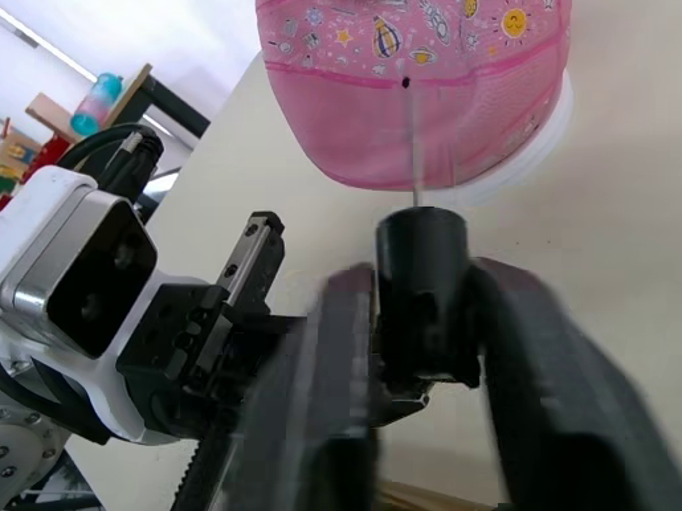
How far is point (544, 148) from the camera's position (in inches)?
10.59

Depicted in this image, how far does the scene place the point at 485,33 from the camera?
0.210 m

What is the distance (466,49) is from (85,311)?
0.177 m

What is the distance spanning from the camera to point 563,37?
21.5 cm

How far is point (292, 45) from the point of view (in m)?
0.266

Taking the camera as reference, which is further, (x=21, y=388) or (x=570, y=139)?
(x=570, y=139)

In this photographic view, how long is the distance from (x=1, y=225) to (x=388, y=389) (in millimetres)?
118

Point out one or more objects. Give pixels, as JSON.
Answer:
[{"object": "needle", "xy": [416, 163]}]

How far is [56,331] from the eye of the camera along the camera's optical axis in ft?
0.470

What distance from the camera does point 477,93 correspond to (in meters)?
0.223

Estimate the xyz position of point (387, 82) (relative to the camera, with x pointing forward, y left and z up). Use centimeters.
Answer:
(25.2, -2.3, 8.5)

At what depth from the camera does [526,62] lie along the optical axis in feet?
0.696

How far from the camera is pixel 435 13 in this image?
0.778 feet

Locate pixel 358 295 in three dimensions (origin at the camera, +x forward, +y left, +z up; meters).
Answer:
(0.085, -0.003, -0.007)

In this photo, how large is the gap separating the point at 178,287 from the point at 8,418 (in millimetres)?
106

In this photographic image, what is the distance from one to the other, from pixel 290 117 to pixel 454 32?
9.6 centimetres

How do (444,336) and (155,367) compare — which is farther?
(155,367)

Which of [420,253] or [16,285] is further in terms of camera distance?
[16,285]
